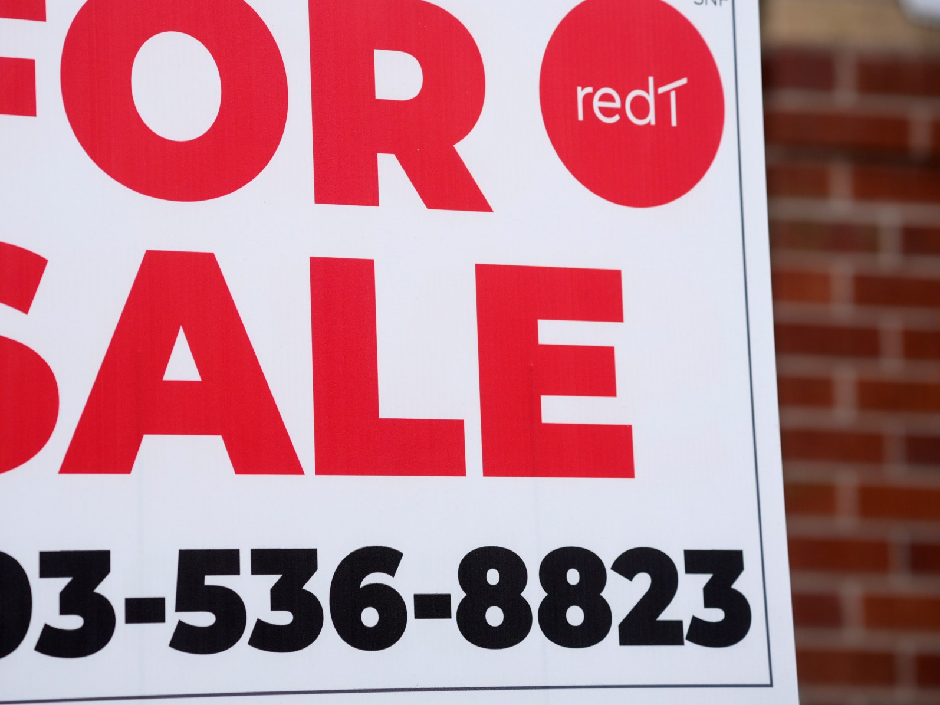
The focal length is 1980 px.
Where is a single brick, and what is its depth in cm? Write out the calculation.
Location: (836, 131)
Edges: (765, 125), (909, 135)
Size in the image = sqrt((909 - 765)**2 + (135 - 125)**2) = 144 px
True size ~ 19.0 cm
Distance from the camera = focal length * true size / size in the image = 1980 * 19.0 / 144 = 261.2 cm
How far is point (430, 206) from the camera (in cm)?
167.4
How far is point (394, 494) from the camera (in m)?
1.631
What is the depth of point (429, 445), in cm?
164.1
